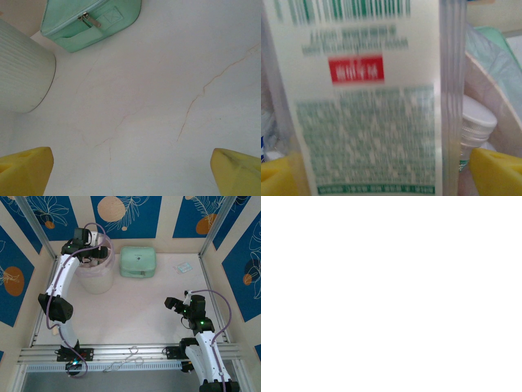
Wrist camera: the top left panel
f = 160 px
1. Please tell me the depth of the case at (90,22) as seen from the camera. [centimetres]
33.7 centimeters.
2. What's the straight distance from the case at (90,22) over to point (110,186) in centimetres?
31.9 centimeters.
3. Where along the depth axis is point (110,186), counting from the camera in centimetres?
26.2 centimeters.
4. How much farther than point (203,73) is point (132,98) from the camera in centimetres?
5.7 centimeters.
5. What's the camera's distance to point (205,36) in centimetres?
25.4 centimeters.
